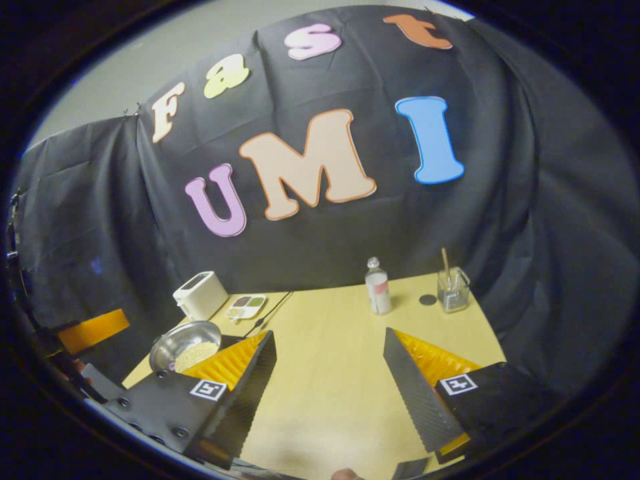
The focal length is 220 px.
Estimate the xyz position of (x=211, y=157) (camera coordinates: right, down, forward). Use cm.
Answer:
(-39.0, -33.9, 64.6)

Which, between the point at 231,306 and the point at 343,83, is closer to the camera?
the point at 343,83

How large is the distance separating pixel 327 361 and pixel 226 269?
0.646 meters

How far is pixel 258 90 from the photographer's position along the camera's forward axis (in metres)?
0.489

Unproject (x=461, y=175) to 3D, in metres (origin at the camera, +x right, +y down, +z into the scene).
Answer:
(0.403, -0.213, 0.491)

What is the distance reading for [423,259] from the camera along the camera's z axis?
2.149 feet

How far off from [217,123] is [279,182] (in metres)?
0.353

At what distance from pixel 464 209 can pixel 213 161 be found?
0.850m

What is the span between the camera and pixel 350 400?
1.108 ft

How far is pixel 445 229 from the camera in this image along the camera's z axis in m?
0.582

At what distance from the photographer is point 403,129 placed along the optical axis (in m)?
0.472

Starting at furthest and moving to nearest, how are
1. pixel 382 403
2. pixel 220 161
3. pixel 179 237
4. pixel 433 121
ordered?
pixel 179 237
pixel 220 161
pixel 433 121
pixel 382 403

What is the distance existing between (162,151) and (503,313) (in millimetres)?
1678

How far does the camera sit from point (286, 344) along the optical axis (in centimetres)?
57.7

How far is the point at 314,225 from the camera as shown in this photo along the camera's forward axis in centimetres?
68.8

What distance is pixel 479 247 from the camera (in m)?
0.576

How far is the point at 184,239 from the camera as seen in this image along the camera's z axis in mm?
873

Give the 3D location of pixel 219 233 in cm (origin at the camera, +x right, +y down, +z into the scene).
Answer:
(-41.2, -3.4, 80.5)

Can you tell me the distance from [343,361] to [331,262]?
15.24 inches

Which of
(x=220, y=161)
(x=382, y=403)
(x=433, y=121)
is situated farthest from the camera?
(x=220, y=161)

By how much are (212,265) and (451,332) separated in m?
0.985

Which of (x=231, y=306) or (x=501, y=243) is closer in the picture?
(x=501, y=243)
